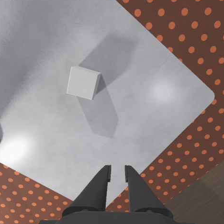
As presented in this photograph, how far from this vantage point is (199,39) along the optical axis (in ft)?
0.75

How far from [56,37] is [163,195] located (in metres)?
0.39

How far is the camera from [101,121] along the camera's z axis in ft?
0.91

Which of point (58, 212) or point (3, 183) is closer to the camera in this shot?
point (3, 183)

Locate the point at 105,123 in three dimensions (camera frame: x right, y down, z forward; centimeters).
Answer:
(-1.3, 2.3, 27.9)

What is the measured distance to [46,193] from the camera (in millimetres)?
335

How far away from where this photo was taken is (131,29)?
22.7 cm

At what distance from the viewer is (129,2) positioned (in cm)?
21.6

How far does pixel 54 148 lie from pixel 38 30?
0.694ft

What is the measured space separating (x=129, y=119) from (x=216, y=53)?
0.18m

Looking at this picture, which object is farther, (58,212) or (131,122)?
(58,212)

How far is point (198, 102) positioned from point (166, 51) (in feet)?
0.37

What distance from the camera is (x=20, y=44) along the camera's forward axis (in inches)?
9.34

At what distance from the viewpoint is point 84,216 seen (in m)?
0.07

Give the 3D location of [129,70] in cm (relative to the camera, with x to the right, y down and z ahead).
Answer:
(3.1, -7.1, 24.7)

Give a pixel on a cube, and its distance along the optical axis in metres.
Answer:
(83,82), 0.215 metres

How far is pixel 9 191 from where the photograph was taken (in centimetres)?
33.4

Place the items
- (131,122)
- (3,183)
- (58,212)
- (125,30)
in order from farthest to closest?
1. (58,212)
2. (3,183)
3. (131,122)
4. (125,30)
